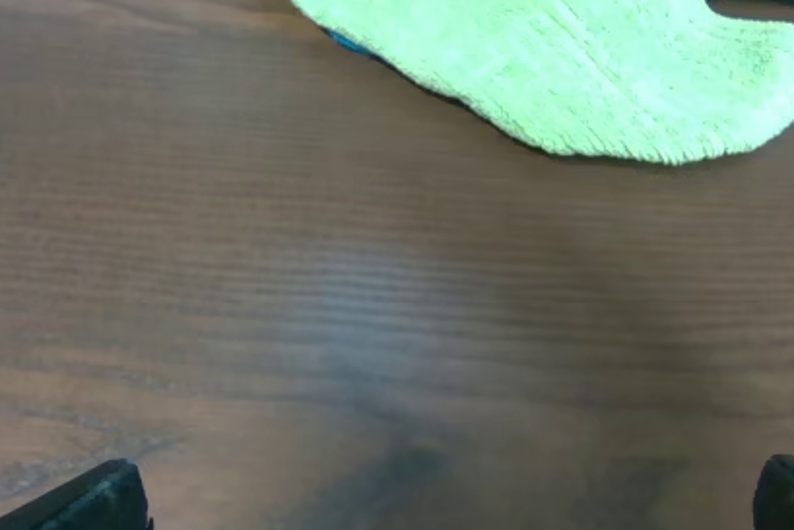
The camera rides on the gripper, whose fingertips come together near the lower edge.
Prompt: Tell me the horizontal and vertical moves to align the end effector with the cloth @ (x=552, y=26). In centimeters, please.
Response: Right: 4.5 centimeters, up: 5.7 centimeters.

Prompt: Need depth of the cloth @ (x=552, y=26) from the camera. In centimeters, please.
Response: Approximately 26.4 centimeters.

